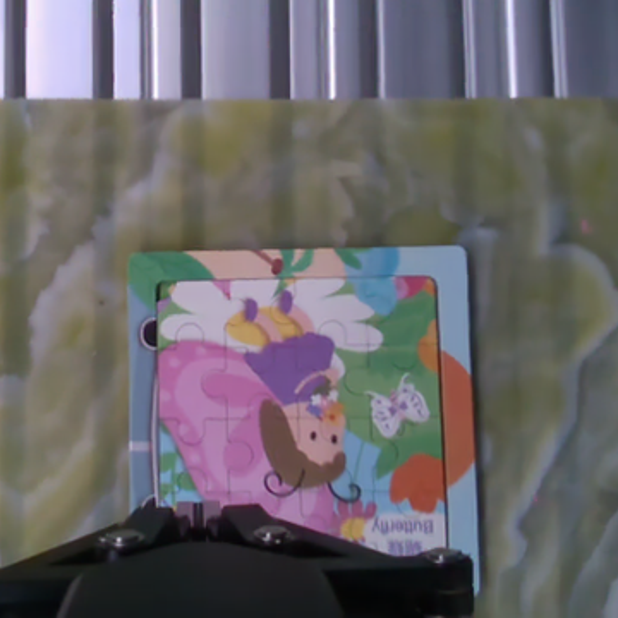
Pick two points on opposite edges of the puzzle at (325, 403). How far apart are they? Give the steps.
Physical size ≈ 14.5 cm
Endpoints: (133, 408), (469, 401)
Apparent size = √((469 − 133)² + (408 − 401)²) = 336 px
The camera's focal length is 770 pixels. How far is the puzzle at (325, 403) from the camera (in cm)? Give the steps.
Distance from the camera = focal length × physical size / apparent size = 770 × 14.5 / 336 = 33.2 cm
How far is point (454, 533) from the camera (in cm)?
32.9
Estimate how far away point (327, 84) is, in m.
0.35
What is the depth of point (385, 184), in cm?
34.3
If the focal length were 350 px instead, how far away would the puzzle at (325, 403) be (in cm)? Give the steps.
Distance from the camera = focal length × physical size / apparent size = 350 × 14.5 / 336 = 15.1 cm
